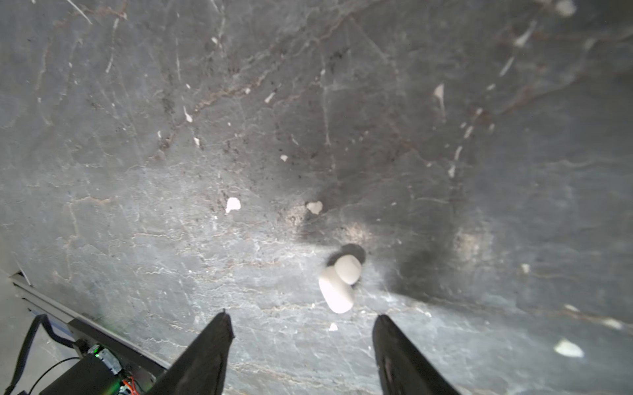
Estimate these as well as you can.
Is the white earbud seen at column 339, row 284 on the gripper's right or left side? right
How far back from the lens is the white earbud seen at column 339, row 284 (mm)? 111 mm
